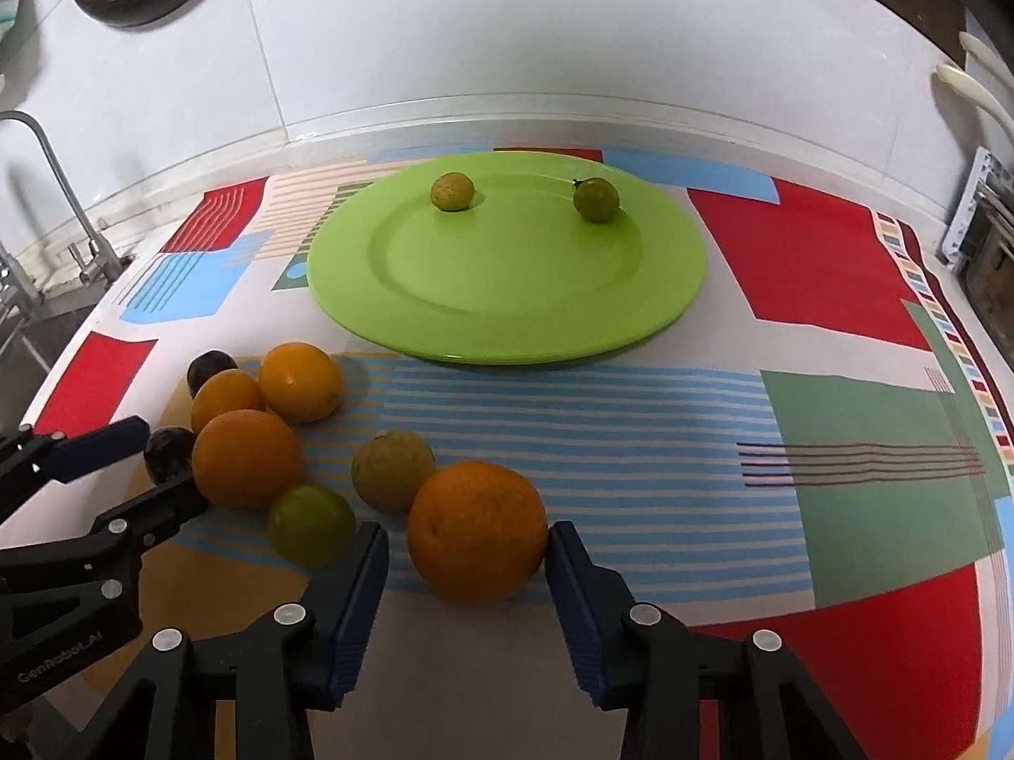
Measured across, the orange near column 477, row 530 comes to 4 cm.
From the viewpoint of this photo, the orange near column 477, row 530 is 10 cm away.
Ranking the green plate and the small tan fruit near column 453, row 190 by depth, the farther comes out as the small tan fruit.
